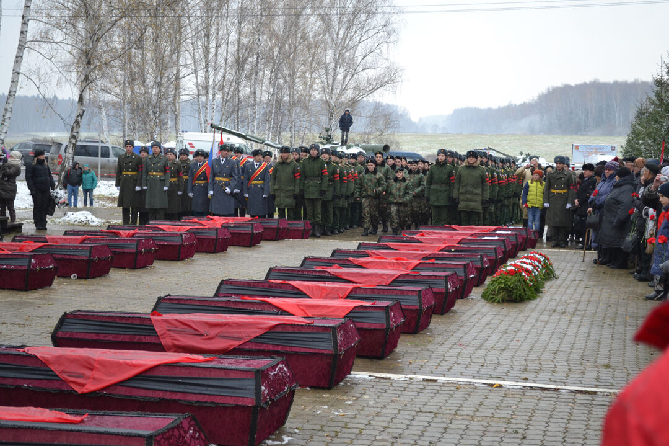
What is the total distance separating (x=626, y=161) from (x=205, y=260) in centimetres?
873

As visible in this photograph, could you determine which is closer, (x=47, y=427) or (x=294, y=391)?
(x=47, y=427)

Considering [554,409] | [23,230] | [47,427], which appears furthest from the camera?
[23,230]

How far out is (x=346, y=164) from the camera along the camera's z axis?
72.6 feet

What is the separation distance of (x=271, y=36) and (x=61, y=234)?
3400 centimetres

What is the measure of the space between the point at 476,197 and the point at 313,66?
3457 centimetres

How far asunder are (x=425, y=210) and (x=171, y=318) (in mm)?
16128

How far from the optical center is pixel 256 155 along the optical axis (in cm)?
2127

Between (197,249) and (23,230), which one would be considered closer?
(197,249)

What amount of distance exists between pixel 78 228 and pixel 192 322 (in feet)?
49.0

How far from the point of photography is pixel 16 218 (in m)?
23.0

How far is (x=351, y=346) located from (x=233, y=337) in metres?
0.99

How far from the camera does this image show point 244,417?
4707 millimetres

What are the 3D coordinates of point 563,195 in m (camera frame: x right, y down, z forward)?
(5.68, -0.68, 18.75)

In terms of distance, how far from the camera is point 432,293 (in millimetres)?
8578

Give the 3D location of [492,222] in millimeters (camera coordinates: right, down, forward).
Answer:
(4806, -19, 22922)

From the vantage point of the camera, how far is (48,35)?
3156 centimetres

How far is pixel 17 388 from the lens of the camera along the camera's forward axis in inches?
203

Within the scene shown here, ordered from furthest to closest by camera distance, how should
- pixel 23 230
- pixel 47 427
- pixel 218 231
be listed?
pixel 23 230 > pixel 218 231 > pixel 47 427

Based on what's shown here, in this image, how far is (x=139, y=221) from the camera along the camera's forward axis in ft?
69.9

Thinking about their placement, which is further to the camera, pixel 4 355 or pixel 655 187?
pixel 655 187

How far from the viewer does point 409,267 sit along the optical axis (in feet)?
35.1

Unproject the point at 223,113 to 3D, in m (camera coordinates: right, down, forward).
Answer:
(-7.23, -7.13, 49.34)
